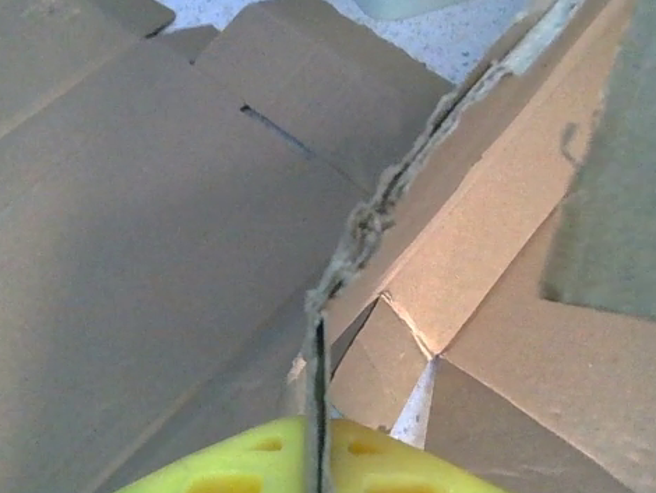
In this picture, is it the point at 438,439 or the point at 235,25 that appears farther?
the point at 235,25

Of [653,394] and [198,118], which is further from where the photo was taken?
[198,118]

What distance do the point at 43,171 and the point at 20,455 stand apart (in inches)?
6.60

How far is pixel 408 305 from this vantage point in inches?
9.10

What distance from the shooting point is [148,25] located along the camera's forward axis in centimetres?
38.1

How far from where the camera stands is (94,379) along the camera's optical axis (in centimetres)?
25.4

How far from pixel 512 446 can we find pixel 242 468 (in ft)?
0.595

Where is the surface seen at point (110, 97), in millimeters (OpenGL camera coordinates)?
(-138, 95, -339)

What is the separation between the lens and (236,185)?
1.003 ft

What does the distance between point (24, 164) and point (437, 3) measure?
11.18 inches

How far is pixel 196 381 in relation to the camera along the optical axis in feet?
0.816

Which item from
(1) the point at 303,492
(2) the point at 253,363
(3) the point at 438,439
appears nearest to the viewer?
(1) the point at 303,492

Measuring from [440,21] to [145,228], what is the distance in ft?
0.763

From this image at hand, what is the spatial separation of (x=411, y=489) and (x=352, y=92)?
0.896 feet

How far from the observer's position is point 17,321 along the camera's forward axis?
0.902 feet

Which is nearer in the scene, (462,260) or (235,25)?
(462,260)

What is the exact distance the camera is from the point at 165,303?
10.71 inches

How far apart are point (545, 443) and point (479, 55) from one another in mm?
234

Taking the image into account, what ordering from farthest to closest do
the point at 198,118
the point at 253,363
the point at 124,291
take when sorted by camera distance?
the point at 198,118
the point at 124,291
the point at 253,363

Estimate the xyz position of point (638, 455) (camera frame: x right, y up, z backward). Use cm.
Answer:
(12.2, -8.2, -21.6)

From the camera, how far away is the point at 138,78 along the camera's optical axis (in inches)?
13.46

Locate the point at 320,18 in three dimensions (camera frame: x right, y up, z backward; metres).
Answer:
(-0.005, 0.146, -0.349)

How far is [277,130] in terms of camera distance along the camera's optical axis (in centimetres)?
32.3
